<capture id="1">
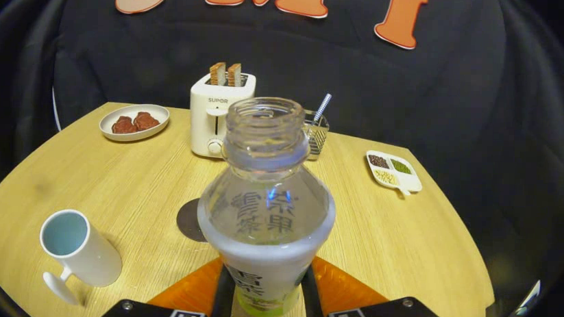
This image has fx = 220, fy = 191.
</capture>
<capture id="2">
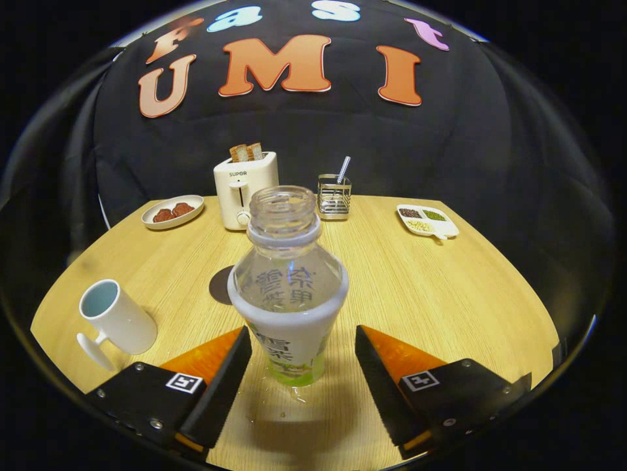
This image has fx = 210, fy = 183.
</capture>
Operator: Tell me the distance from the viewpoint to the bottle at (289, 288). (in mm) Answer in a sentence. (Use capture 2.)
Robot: It's roughly 97 millimetres from the lens.
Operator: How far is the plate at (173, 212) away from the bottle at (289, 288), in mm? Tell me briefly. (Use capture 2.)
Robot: Roughly 585 millimetres.
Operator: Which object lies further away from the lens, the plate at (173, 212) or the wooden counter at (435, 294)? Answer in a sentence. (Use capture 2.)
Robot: It would be the plate.
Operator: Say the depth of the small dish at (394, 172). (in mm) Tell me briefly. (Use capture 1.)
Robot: Around 524 millimetres.
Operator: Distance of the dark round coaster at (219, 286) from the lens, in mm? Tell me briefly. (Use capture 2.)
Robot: Depth: 300 millimetres.
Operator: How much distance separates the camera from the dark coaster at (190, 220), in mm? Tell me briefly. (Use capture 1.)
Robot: 312 millimetres, roughly.
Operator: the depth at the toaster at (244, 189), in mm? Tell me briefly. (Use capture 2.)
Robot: Estimated at 394 millimetres.
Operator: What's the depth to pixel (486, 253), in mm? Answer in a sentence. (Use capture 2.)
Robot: That's 381 millimetres.
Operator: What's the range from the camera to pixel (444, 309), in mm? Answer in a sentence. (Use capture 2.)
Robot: I'd say 257 millimetres.
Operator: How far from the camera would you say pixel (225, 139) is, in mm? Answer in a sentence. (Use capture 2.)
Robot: It's 590 millimetres away.
